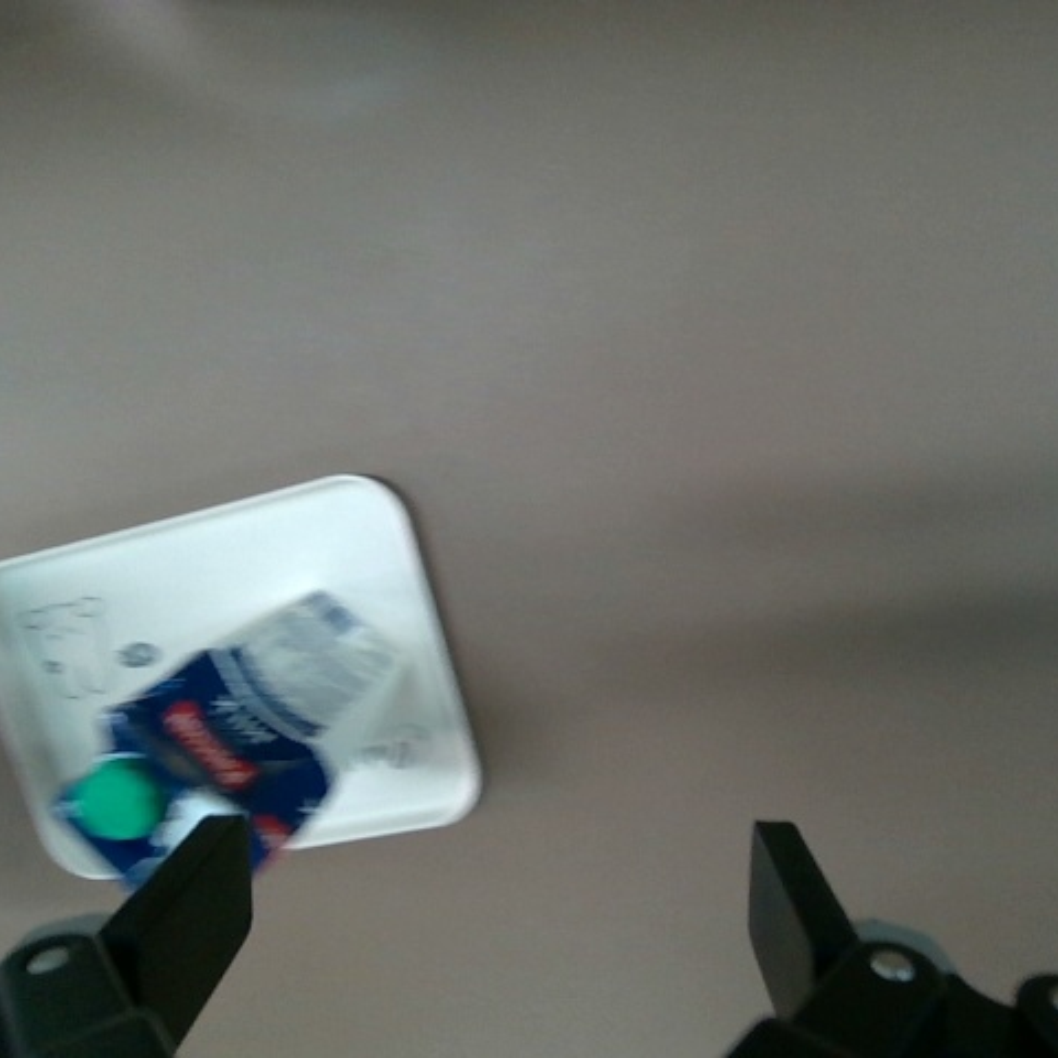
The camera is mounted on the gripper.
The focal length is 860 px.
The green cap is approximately 32 millimetres in width.
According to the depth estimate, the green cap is 323 millimetres from the camera.
